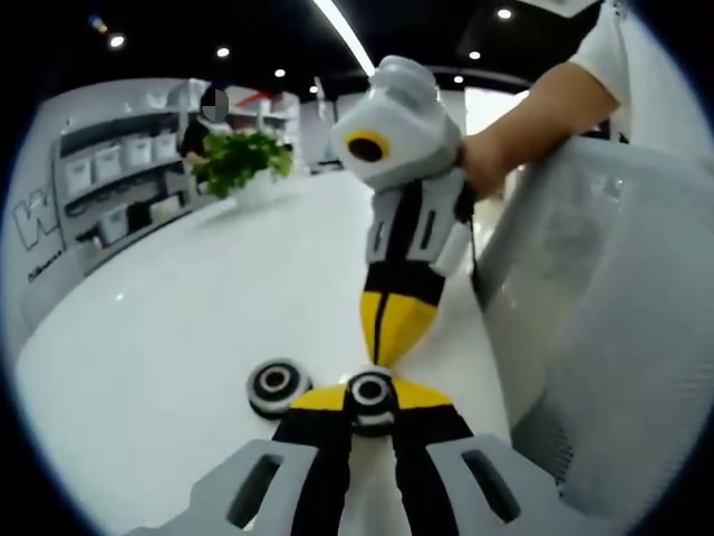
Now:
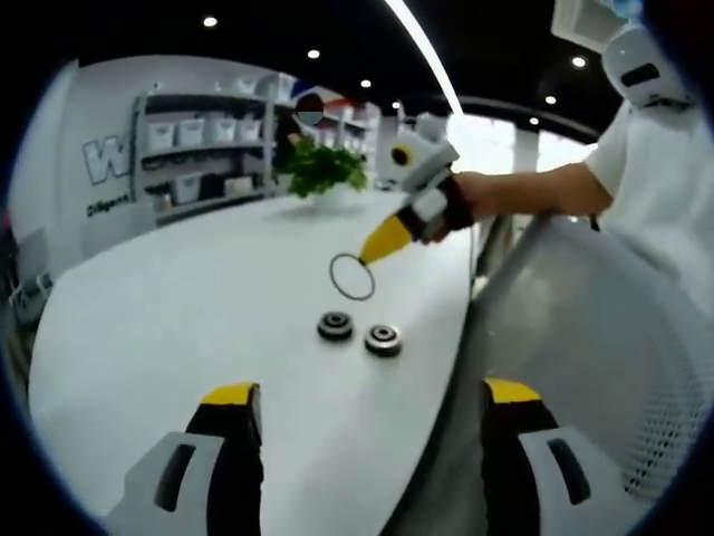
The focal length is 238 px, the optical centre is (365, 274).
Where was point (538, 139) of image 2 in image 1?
[464, 96]
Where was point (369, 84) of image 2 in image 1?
[284, 73]
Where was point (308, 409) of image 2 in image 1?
out of view
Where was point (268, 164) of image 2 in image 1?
[191, 177]
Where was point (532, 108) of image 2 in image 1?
[456, 67]
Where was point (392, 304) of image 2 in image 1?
hidden
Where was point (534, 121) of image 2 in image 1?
[459, 79]
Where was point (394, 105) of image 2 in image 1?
[312, 89]
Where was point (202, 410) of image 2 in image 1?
on the gripper
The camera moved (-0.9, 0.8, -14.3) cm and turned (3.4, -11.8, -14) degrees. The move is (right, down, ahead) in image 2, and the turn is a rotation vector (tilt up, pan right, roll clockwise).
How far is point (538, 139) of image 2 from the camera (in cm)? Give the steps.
In image 1: (464, 96)
Lens distortion: too large to triangulate
Depth ≈ 344.0 cm
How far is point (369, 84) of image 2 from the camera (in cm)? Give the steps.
In image 1: (284, 73)
Lens distortion: too large to triangulate
Depth ≈ 354.3 cm
